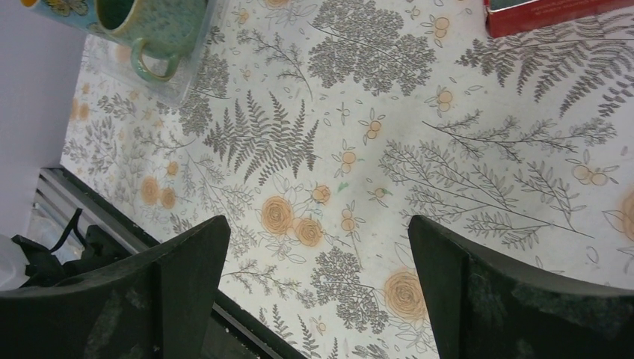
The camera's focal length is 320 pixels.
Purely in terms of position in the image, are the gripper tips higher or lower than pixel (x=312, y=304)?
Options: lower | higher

higher

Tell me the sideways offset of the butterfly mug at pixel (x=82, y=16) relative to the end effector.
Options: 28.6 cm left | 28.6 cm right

28.6 cm left

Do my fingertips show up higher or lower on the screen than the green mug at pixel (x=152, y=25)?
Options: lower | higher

lower

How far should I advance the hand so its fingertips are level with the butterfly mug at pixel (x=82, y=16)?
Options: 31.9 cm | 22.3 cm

31.9 cm

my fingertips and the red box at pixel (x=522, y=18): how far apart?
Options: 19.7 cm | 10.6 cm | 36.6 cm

19.7 cm

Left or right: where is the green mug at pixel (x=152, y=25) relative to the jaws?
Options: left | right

left

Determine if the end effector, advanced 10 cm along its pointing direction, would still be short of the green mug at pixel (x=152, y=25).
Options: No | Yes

Yes

